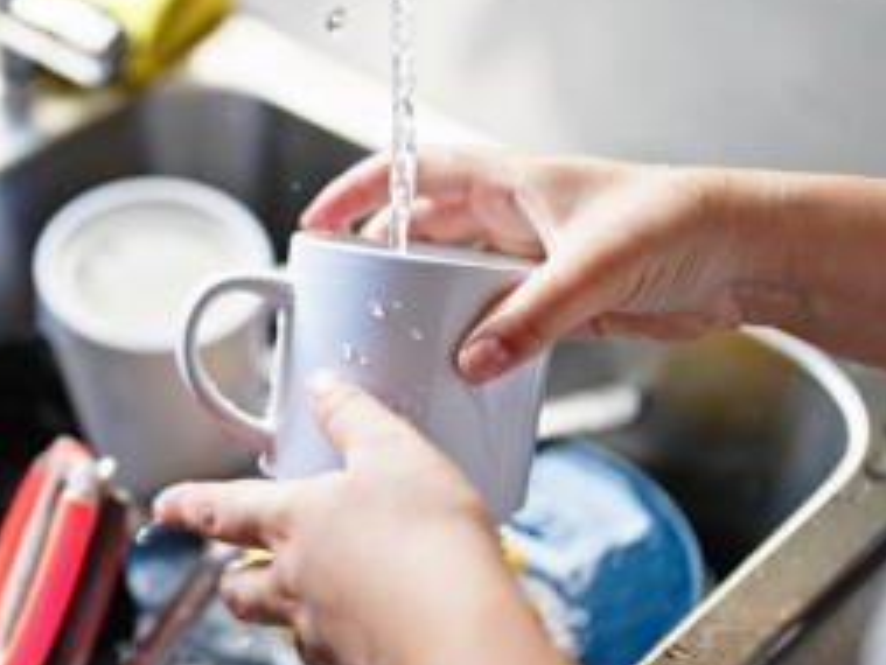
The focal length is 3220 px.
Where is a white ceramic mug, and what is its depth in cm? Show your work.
Location: (379, 355)
Edge pixels: (190, 306), (541, 397)
Size in pixels = √((541 − 190)² + (397 − 306)²) = 363 px
True size ≈ 11.6 cm
Depth = focal length × true size / size in pixels = 3220 × 11.6 / 363 = 102.9 cm
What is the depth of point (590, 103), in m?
1.351
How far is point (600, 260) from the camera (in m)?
1.060
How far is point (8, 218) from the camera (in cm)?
133.3
